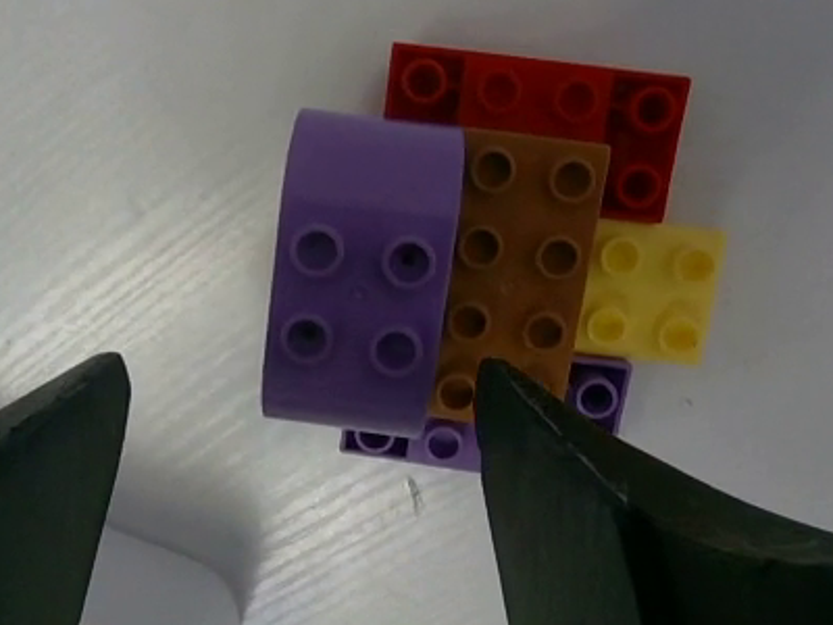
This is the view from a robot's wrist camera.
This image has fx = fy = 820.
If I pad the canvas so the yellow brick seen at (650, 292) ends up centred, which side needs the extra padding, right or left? right
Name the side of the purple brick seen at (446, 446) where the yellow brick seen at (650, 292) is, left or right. right
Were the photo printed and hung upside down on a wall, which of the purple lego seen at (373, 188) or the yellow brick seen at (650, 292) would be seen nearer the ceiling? the yellow brick
